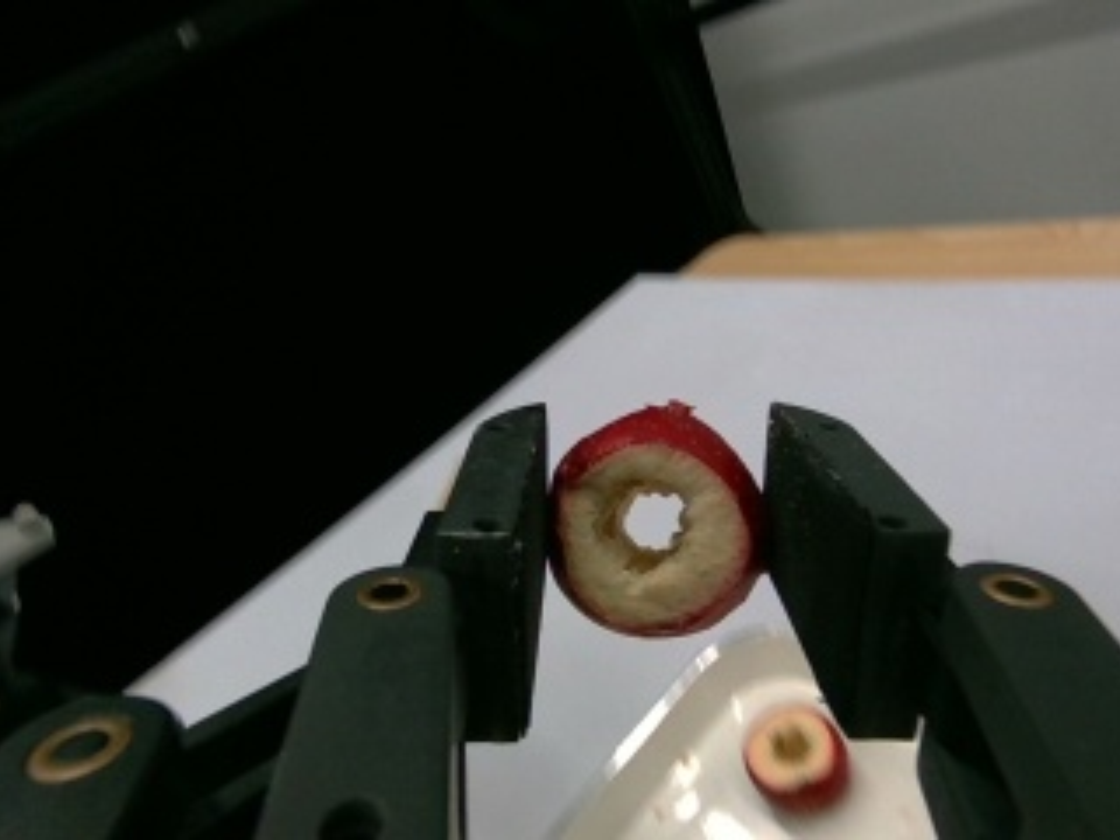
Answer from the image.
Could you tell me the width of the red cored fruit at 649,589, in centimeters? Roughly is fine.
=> Maybe 2 centimeters.
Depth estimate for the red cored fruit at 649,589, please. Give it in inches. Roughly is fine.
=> Somewhere near 3 inches.
